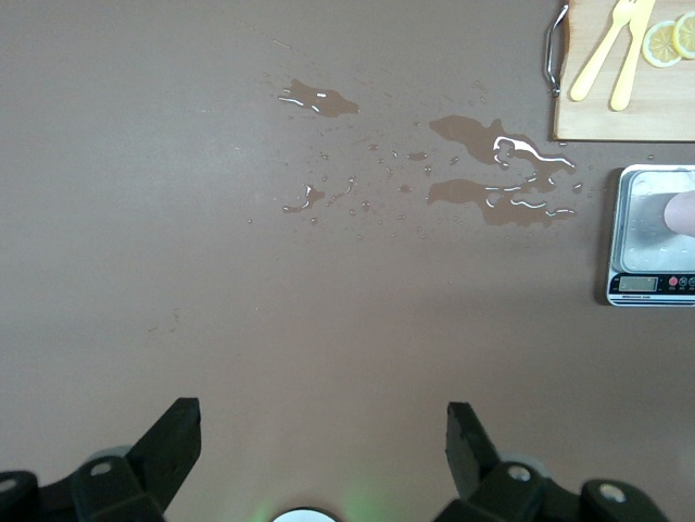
From this vantage point, how far off is the spot at pixel (569,499), in m? Format: JSON -> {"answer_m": 0.102}
Depth of the spot at pixel (616,423) from the viewer, in m? Format: JSON -> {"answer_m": 0.672}
What is the distance between the camera and the spot at pixel (137,367), in m? Format: JSON -> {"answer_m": 0.669}
what's the real distance the spot at pixel (333,308) to the spot at pixel (616,423)
Use m. Format: JSON -> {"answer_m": 0.492}
Give the depth of the spot at pixel (311,46) relative to the camera. Use m. Format: JSON -> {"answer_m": 0.579}
How far is it from the spot at pixel (137,367) over to the spot at pixel (42,258), in m? Format: JSON -> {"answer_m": 0.219}
At what distance from the camera does the spot at pixel (333,308) appear, in m? Format: JSON -> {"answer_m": 0.646}
Give me the range from the camera to the spot at pixel (364,349). Use m. Format: JSON -> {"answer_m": 0.657}
